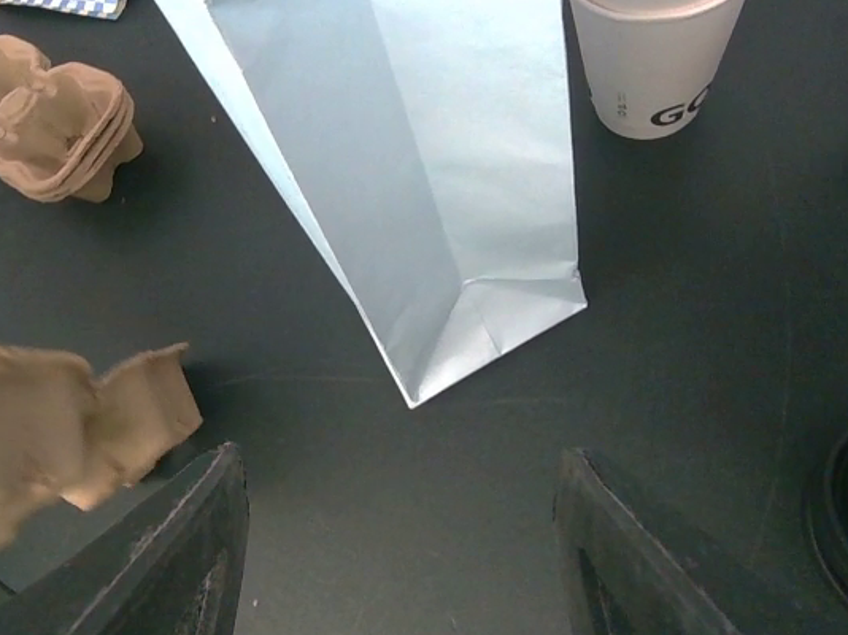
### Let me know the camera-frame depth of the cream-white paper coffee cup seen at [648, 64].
roughly 29.6 centimeters

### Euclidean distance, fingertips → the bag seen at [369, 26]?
roughly 11.8 centimeters

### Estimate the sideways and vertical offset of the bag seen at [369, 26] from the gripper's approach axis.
left 0.8 centimeters, up 5.7 centimeters

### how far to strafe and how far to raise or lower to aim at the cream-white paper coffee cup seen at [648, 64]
right 12.0 centimeters, up 2.9 centimeters

